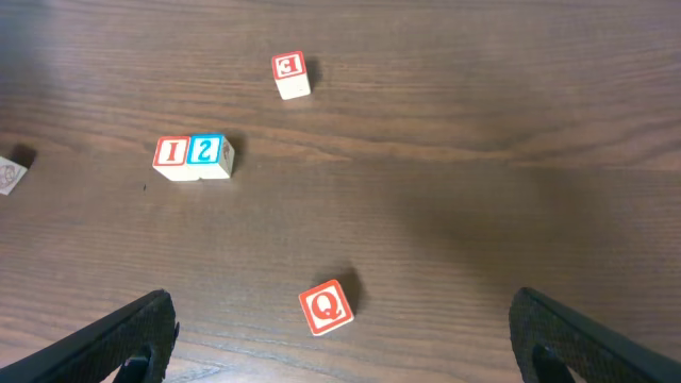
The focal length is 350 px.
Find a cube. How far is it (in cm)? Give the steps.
Position in the image: (289, 68)
Edge pixels: (285, 53), (295, 97)
Span in the image = sqrt((295 - 285)^2 + (97 - 53)^2) = 45 px
Physical span: about 4.1 cm
Depth = focal length * physical span / span in the image = 350 * 4.1 / 45 = 31.9 cm
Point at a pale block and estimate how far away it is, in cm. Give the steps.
Position in the image: (171, 165)
Edge pixels: (175, 136), (175, 180)
Span in the image = 180 - 136 = 44 px
Physical span: about 3.9 cm
Depth = focal length * physical span / span in the image = 350 * 3.9 / 44 = 31.0 cm
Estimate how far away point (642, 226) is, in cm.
27.0
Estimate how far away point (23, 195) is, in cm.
33.4
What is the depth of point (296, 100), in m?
0.35
